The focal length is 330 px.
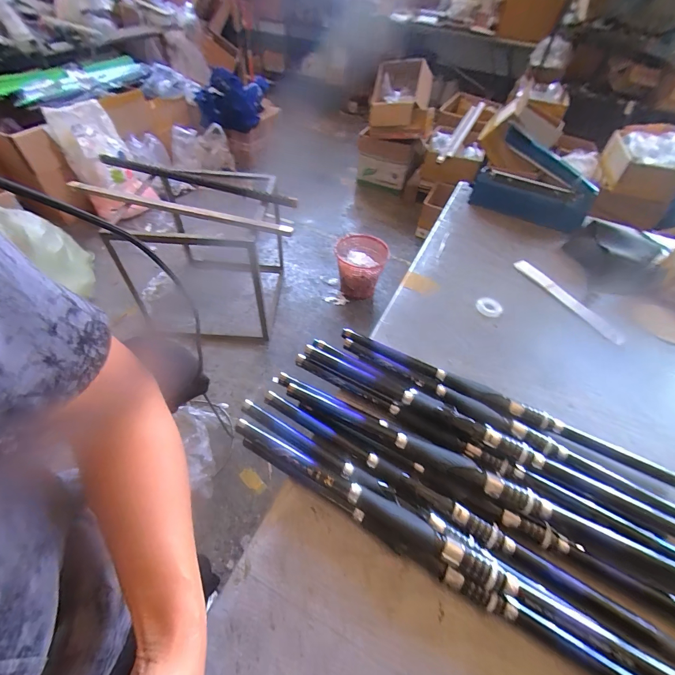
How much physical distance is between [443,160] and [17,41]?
244.9 cm

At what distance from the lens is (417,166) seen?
2.246 metres

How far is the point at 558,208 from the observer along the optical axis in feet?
2.678

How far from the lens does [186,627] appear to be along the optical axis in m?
0.230

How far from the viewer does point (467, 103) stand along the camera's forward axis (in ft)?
7.496

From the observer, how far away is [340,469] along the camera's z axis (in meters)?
0.421

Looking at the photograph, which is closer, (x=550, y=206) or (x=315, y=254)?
(x=550, y=206)

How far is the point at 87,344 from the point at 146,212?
214.4 centimetres

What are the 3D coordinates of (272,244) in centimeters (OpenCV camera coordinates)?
(-40.1, -56.8, 199.7)

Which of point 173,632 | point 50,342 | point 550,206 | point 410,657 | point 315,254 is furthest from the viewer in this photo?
point 315,254

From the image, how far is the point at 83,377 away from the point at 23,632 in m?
0.171

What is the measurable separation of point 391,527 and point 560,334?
1.671ft

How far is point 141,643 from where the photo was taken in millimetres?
232

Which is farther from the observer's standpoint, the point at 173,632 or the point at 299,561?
the point at 299,561

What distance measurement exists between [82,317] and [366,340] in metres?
0.428

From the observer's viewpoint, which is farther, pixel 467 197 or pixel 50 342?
pixel 467 197

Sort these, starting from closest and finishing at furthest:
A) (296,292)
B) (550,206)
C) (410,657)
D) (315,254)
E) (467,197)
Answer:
(410,657) → (550,206) → (467,197) → (296,292) → (315,254)

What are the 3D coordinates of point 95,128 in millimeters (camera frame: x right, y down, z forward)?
(-1285, -1110, 1730)

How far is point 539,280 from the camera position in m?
0.719

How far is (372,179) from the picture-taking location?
2.467 m

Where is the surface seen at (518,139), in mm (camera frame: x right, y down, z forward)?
(439, -481, 790)

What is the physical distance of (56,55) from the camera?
183.5 centimetres

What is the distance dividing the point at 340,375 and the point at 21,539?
370 millimetres
